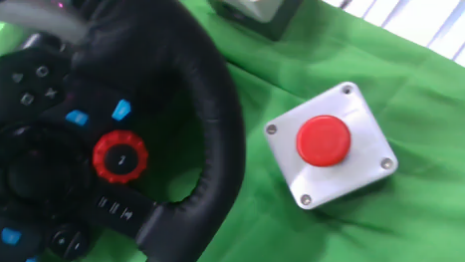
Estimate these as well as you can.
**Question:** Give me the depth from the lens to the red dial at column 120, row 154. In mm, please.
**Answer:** 298 millimeters

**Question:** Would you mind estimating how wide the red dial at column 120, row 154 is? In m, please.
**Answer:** 0.037 meters

